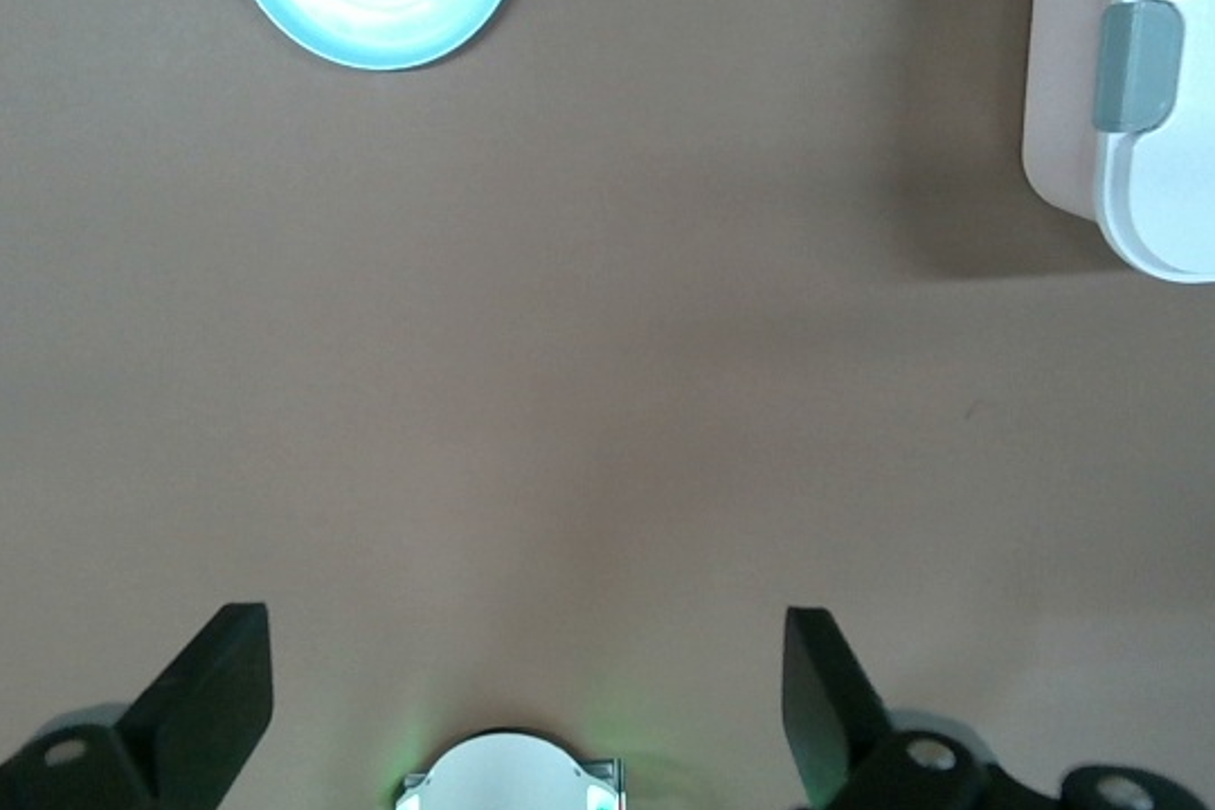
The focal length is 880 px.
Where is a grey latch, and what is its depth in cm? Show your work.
Position in the image: (1141, 64)
Edges: (1131, 133), (1146, 2)
Size in the image = √((1146 − 1131)² + (133 − 2)²) = 132 px
Physical size ≈ 6.6 cm
Distance from the camera = focal length × physical size ÷ size in the image = 880 × 6.6 ÷ 132 = 44.0 cm
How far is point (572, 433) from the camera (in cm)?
66.0
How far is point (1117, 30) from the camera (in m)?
0.45
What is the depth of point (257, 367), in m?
0.64
